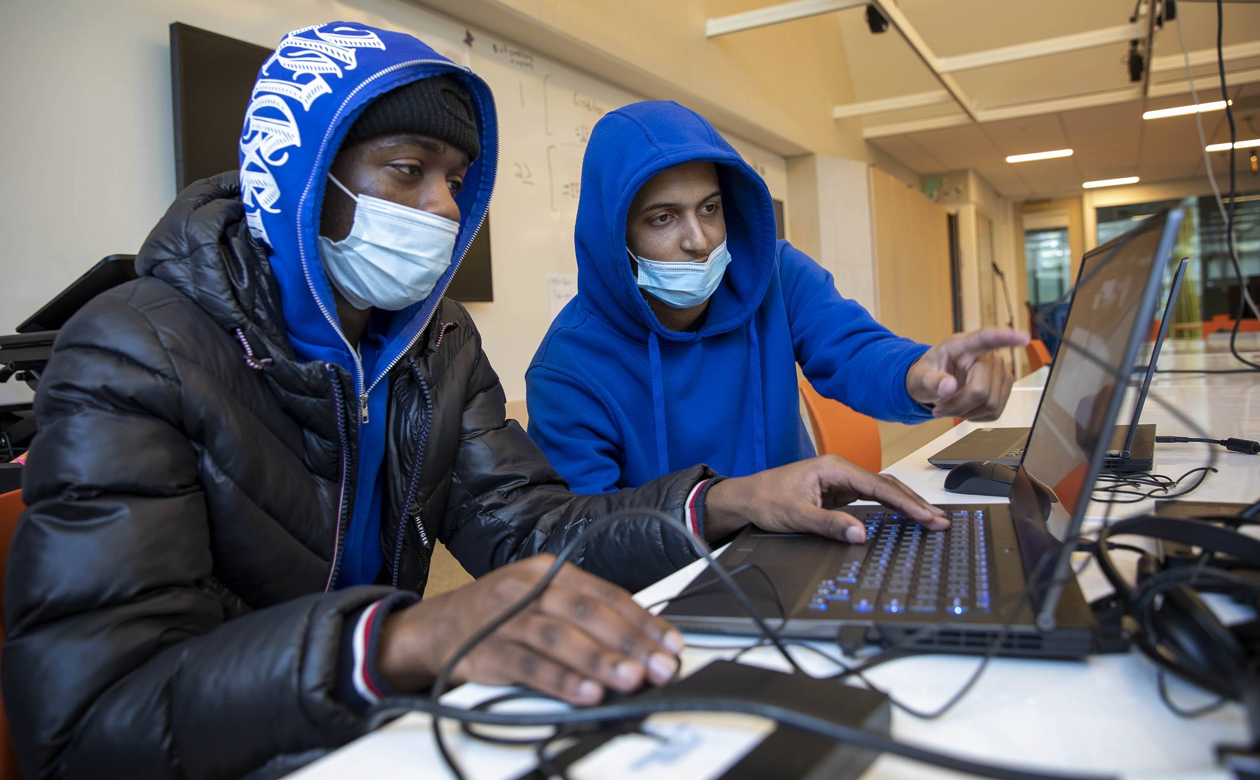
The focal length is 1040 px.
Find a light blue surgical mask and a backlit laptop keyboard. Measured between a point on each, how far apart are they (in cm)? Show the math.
Light blue surgical mask: pixel (388, 254), depth: about 110.3 cm
Backlit laptop keyboard: pixel (915, 568), depth: about 78.2 cm
Difference in the image plane: about 54.8 cm
Depth difference = 110.3 - 78.2 = 32.1 cm
Distance = sqrt(difference in the image plane^2 + depth difference^2) = sqrt(54.8^2 + 32.1^2) = 63.5 cm
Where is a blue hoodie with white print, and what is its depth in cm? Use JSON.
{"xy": [296, 199], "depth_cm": 102.1}
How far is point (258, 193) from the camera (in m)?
1.026
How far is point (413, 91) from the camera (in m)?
1.091
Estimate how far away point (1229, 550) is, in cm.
65.8
